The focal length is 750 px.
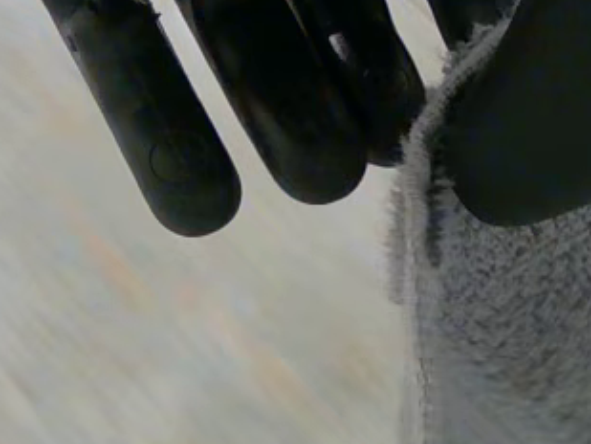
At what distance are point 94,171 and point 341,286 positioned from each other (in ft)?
0.753

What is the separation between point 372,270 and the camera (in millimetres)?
592

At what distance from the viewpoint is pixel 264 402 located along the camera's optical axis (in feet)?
1.898

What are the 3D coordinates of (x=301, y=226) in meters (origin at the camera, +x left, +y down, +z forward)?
(-0.006, 0.004, 0.610)

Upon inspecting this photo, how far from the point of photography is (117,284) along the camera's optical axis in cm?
62.3

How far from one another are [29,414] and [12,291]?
0.098 metres

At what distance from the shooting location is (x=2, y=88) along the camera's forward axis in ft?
2.250

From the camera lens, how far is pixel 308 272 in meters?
0.600

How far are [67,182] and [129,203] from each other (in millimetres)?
56

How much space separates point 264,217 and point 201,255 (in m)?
0.058

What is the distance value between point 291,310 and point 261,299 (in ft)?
0.086

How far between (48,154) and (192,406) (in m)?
0.247

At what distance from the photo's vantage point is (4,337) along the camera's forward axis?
628 millimetres

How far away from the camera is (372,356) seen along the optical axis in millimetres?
574

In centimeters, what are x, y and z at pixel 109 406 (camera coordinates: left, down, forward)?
(13.9, 14.1, 59.9)

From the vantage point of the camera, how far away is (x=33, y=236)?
0.646 meters

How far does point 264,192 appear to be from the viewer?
2.045 ft

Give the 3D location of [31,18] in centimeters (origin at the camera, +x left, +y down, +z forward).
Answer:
(23.0, -18.1, 69.9)
